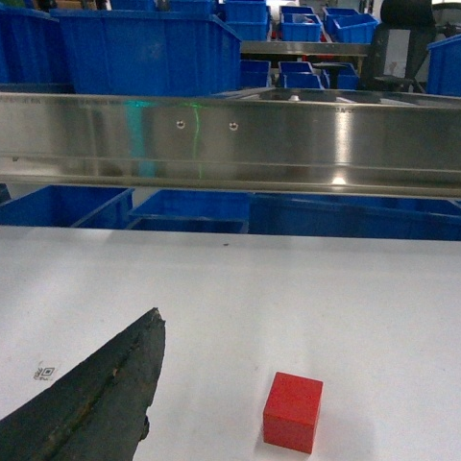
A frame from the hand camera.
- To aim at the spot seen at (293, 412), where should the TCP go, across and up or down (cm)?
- Go 0.8 centimeters to the left and 15.2 centimeters down.
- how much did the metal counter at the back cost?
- i can't tell what the metal counter cost from a photo.
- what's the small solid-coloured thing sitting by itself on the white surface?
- it's a small red block.
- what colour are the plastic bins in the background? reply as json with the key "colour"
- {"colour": "blue"}
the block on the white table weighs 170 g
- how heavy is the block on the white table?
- 170 g
